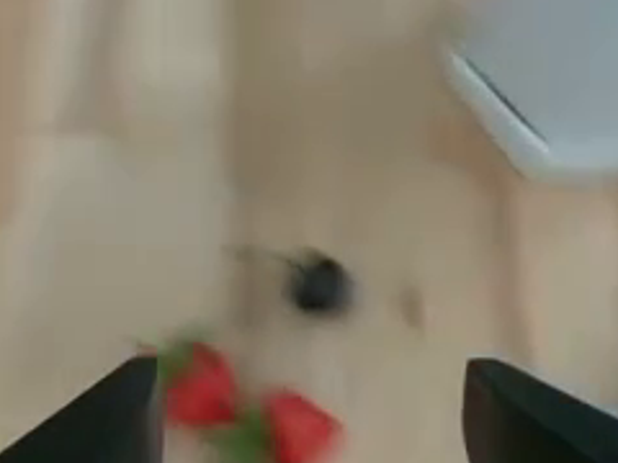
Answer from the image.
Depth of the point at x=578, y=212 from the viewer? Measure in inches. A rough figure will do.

15 inches.

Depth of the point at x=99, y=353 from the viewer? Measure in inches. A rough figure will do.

13 inches.

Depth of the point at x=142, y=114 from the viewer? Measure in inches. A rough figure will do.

15 inches.

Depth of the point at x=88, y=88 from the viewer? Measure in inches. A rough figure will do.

15 inches.

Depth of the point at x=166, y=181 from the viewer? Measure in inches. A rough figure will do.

15 inches.

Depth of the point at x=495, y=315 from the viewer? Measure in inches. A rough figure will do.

14 inches.

